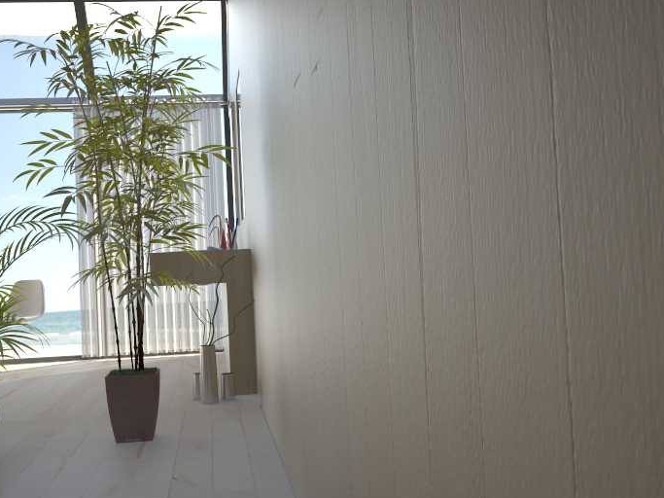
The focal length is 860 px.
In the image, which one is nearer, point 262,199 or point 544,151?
point 544,151

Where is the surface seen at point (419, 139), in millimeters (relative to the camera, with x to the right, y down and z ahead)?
(89, -112, 880)

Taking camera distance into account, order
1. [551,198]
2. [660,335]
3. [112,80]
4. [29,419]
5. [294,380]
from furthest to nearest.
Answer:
[29,419] > [112,80] > [294,380] > [551,198] > [660,335]

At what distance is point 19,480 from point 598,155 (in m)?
2.74

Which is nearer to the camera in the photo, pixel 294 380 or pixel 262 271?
pixel 294 380

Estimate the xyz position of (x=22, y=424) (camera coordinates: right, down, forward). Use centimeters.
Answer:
(-142, 80, 393)

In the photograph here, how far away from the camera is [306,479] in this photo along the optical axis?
2.16 m

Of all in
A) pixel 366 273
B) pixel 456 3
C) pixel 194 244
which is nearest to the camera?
pixel 456 3

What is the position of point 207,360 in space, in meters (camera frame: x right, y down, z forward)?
(-0.62, 0.56, 4.30)

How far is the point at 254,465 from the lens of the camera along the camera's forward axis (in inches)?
114

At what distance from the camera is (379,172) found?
42.8 inches

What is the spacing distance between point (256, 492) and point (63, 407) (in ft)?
7.28

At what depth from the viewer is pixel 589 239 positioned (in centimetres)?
50

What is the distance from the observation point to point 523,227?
60 centimetres

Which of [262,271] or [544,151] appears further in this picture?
[262,271]

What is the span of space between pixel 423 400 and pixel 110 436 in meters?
2.88

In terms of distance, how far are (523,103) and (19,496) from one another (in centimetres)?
243

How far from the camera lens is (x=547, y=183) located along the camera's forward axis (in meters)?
0.56

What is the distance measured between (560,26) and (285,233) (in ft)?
6.41

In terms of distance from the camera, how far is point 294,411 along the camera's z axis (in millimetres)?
2426

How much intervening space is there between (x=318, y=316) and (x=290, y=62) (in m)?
0.69

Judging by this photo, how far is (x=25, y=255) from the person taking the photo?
1670 cm

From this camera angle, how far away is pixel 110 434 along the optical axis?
3582 millimetres
